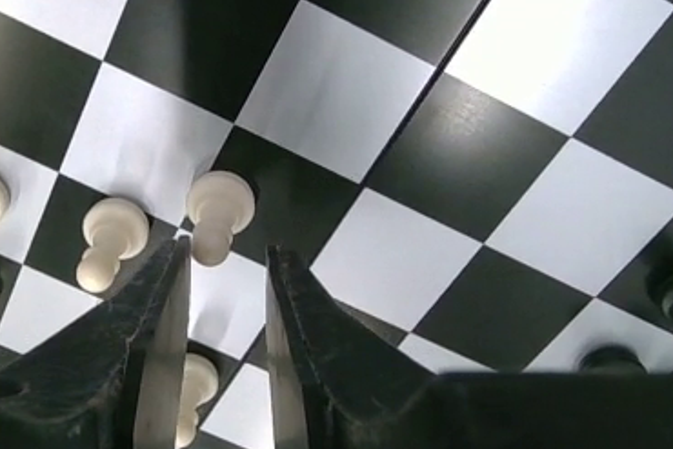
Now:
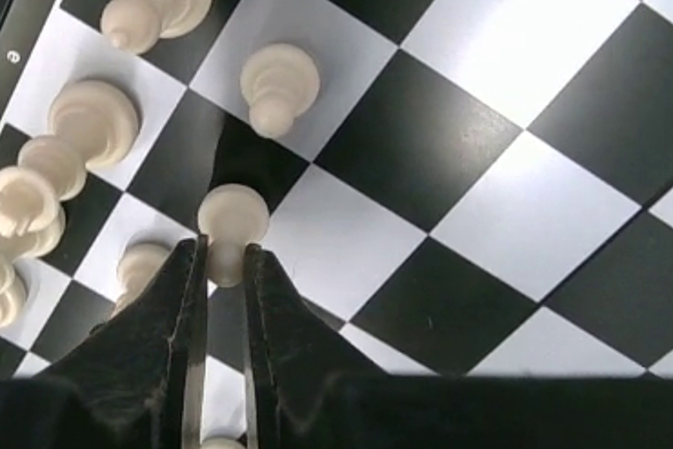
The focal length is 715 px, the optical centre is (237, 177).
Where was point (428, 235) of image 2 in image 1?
[234, 123]
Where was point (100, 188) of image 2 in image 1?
out of view
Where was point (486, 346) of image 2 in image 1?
[320, 236]
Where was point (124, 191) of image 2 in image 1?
out of view
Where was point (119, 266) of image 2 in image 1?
out of view
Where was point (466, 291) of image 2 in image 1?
[286, 180]
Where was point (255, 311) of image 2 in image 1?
on the gripper
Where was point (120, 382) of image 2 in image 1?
on the gripper
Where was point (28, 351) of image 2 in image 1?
out of view
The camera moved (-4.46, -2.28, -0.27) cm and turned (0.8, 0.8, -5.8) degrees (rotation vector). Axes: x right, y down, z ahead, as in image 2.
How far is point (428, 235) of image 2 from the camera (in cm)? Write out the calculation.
In image 1: (234, 123)
Lens distortion: small
Corrected for the turn = (234, 123) rotated by (-0.8, -0.8, 5.8) degrees = (229, 132)
Disparity in x = 229 - 428 = -199 px
Pixels from centre = 229 - 237 = -8 px
Depth = (focal length · move right - pixels from centre · move ahead) / disparity = (715 · (-4.46) - (-8) · (-0.27)) / (-199) = (-3188.9 - 2.16) / (-199) = -3191.06 / (-199) = 16.0 cm
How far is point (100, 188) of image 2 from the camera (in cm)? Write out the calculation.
In image 1: out of view, so can't triangulate
Depth by eye ≈ 16.8 cm
